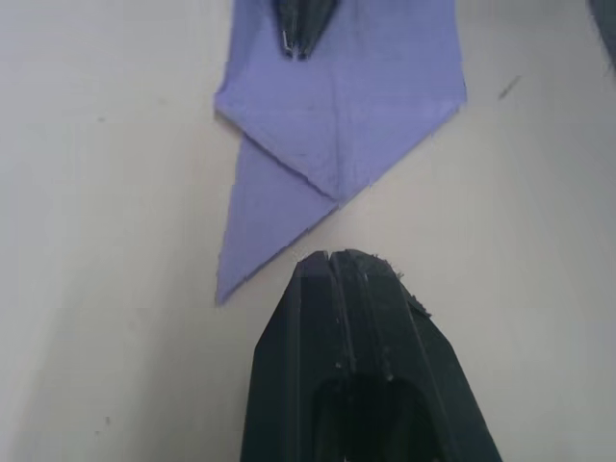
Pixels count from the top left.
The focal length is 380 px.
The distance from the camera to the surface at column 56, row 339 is 4.1 inches.
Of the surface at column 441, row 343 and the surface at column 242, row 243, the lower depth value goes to the surface at column 441, row 343.
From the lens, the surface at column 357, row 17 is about 5.4 inches away.
